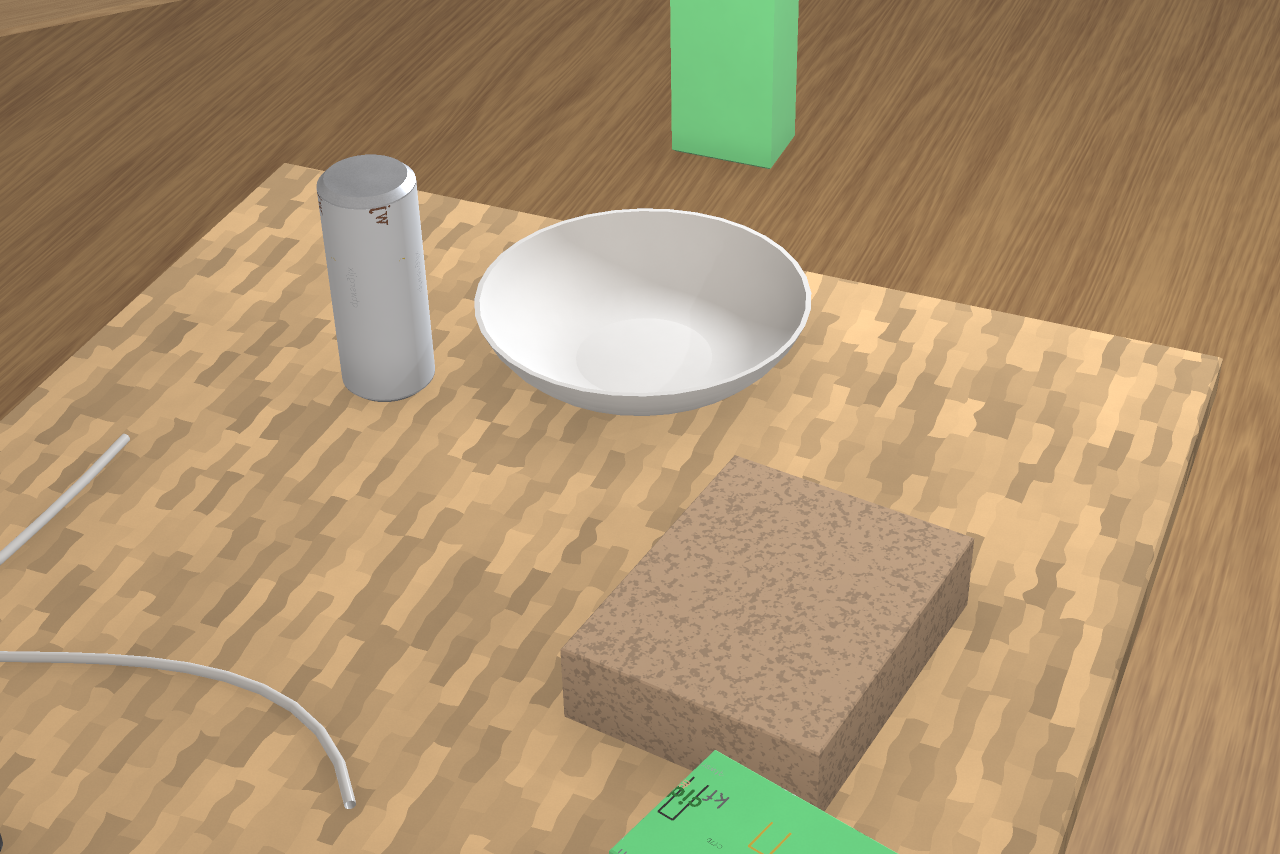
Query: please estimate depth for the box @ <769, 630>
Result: 92 centimetres
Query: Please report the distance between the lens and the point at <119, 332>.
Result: 120 centimetres
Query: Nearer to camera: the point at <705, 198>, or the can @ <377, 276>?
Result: The can @ <377, 276>
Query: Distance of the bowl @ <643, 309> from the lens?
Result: 120 centimetres
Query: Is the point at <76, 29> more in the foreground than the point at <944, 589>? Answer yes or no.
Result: No
